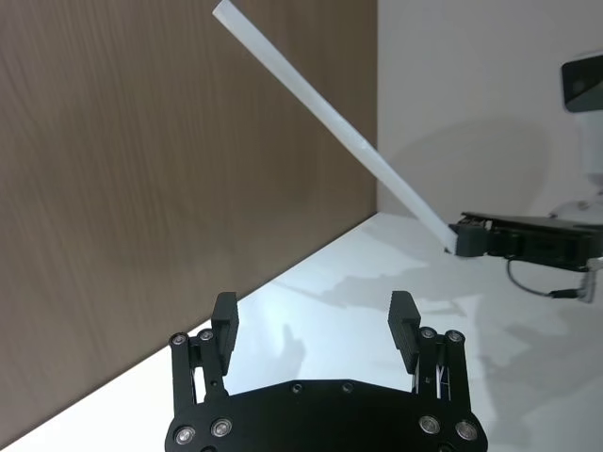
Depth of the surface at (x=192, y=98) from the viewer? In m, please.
0.464 m.
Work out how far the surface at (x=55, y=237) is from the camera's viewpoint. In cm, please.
37.3 cm.
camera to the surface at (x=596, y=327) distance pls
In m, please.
0.472 m.
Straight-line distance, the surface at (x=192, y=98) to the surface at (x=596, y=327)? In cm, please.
59.3 cm.
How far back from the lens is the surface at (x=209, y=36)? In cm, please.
46.3 cm.
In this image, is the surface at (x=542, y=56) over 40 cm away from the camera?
Yes.
